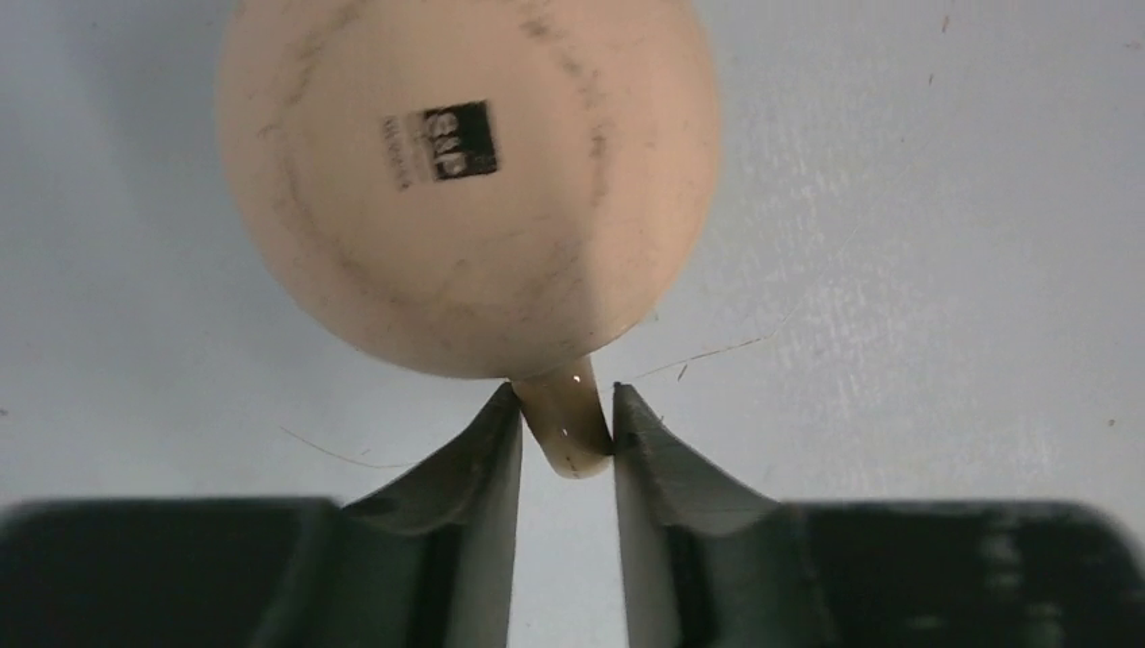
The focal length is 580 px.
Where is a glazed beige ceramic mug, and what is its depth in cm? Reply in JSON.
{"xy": [470, 141], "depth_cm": 8.7}
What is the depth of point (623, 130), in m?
0.088
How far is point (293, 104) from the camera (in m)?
0.085
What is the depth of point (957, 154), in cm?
17.7
